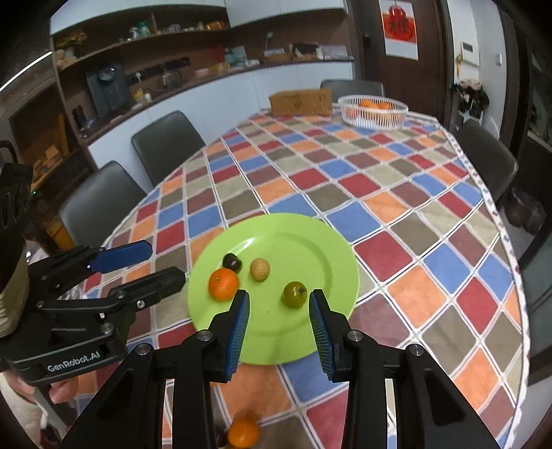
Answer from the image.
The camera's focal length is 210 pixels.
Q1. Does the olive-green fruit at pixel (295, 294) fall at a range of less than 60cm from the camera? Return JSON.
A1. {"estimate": true}

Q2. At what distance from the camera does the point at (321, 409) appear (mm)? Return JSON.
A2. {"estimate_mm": 159}

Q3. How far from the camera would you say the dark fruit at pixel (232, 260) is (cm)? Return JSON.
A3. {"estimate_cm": 27.6}

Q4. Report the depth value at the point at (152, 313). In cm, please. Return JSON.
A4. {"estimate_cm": 26.4}

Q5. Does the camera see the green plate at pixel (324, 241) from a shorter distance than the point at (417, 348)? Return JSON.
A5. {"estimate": false}

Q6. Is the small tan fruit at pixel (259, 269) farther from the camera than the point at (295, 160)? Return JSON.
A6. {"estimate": false}

